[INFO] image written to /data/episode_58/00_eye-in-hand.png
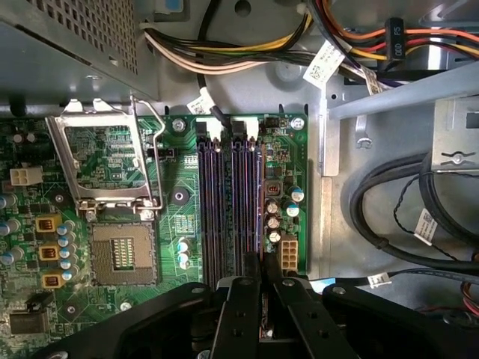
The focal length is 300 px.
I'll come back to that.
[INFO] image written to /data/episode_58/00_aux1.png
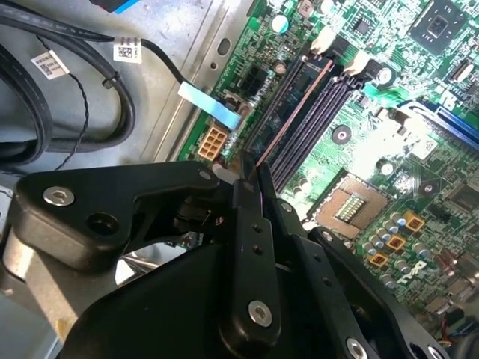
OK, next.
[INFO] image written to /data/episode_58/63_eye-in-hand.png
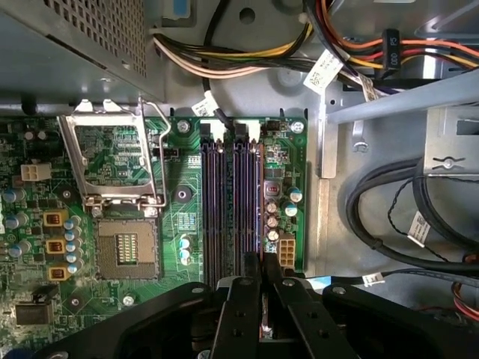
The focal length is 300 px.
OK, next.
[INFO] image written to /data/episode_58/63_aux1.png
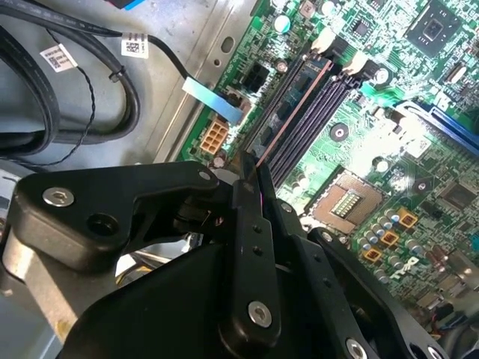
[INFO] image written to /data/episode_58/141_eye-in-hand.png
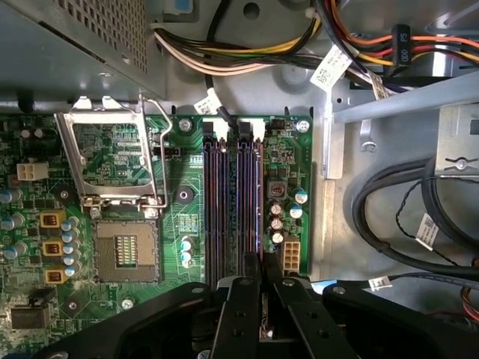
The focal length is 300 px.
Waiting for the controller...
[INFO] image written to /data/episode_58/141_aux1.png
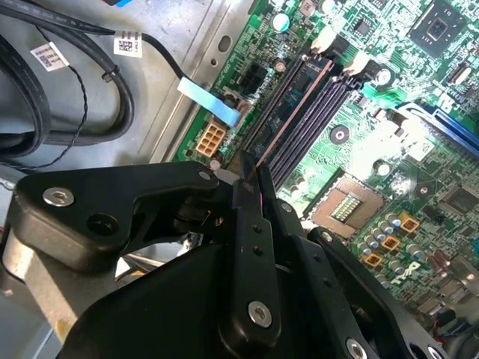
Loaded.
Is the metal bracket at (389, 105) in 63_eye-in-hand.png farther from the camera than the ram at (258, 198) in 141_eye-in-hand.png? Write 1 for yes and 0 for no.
0
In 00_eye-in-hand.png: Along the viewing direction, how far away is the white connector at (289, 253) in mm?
181
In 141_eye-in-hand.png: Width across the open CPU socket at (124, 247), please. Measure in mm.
39
